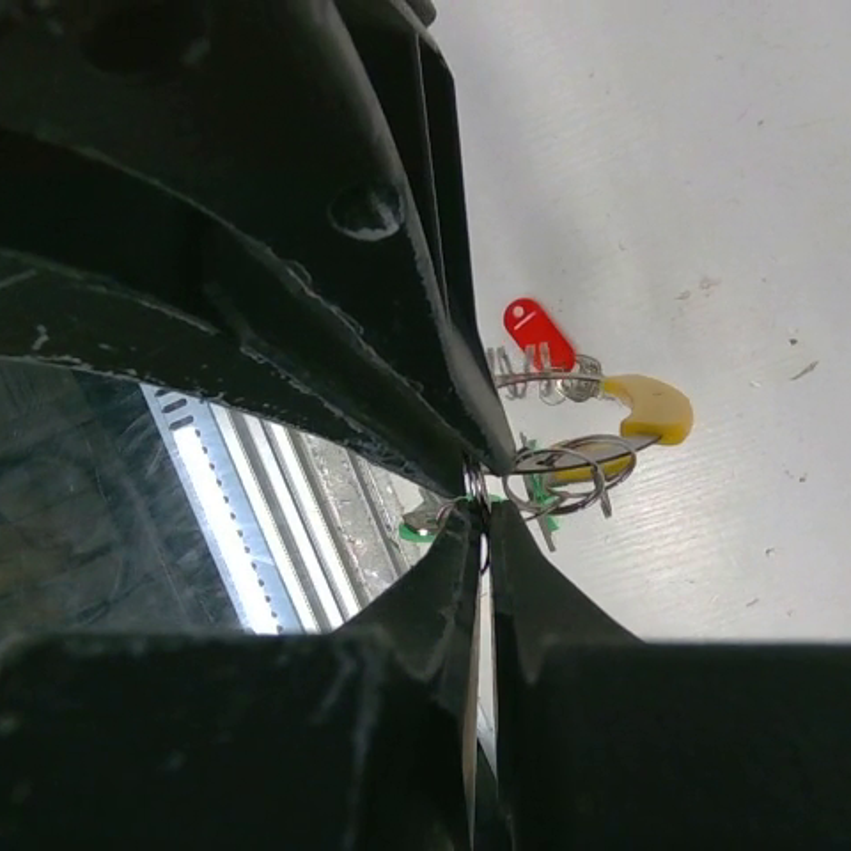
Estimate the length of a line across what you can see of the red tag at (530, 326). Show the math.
Physical size ≈ 4.5 cm
Endpoints: (512, 302), (562, 369)
Size in the image = √((562 - 512)² + (369 - 302)²) = 84 px
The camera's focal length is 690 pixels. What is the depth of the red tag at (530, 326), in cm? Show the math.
Distance from the camera = focal length · physical size / size in the image = 690 · 4.5 / 84 = 37.0 cm
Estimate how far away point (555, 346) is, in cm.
37.0
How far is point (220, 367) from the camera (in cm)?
9.4
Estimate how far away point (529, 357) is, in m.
0.373
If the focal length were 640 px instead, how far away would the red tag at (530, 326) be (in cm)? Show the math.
Distance from the camera = focal length · physical size / size in the image = 640 · 4.5 / 84 = 34.3 cm
